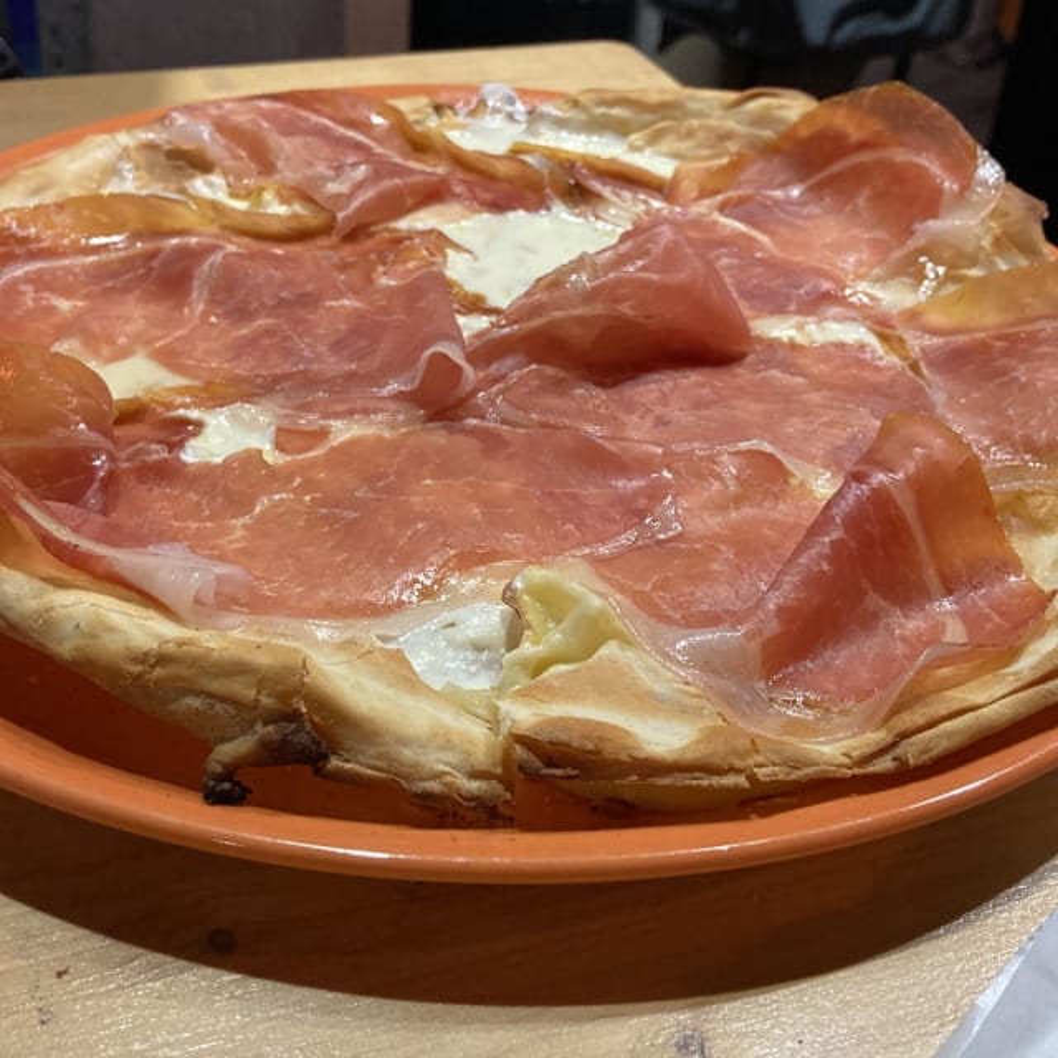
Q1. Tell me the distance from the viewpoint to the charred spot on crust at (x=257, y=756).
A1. About 38.7 cm.

